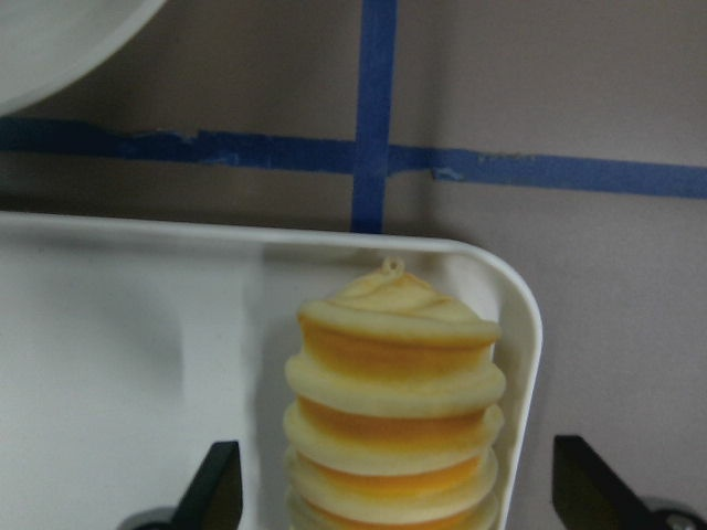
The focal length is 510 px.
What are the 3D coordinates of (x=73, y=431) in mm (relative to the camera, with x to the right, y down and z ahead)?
(-98, 58, 178)

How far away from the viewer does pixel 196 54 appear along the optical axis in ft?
0.47

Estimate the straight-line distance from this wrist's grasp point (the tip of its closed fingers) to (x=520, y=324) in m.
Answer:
0.06

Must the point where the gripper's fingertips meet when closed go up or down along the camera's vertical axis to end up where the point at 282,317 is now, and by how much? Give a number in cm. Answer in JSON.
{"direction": "up", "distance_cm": 4.1}

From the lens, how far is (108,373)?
0.565 feet

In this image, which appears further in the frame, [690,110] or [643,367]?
[643,367]

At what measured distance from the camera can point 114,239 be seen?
0.520 ft

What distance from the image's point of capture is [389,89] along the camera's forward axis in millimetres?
149

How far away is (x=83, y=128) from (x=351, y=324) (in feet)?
0.32

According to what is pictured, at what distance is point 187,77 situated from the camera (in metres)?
0.15

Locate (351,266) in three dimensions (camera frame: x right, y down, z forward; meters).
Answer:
(-0.001, 0.001, 0.162)

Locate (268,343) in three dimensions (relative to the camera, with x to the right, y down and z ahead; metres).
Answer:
(-0.029, 0.026, 0.170)

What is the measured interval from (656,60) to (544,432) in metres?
0.13

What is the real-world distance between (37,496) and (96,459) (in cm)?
2.9

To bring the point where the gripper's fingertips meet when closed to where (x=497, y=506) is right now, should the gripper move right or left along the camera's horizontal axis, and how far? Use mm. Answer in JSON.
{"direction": "right", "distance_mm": 34}

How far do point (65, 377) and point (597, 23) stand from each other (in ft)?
0.65

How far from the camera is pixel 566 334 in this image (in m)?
0.17

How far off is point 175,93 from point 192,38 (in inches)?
0.63

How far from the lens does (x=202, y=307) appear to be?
166 millimetres

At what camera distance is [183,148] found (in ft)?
0.50

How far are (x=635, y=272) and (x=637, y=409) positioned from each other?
0.169ft

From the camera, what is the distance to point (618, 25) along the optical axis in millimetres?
145

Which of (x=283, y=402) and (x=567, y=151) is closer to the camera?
(x=567, y=151)

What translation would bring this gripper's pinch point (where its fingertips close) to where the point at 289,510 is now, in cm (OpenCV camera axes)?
(-3.2, 2.0, 0.1)

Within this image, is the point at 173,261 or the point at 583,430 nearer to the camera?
the point at 173,261
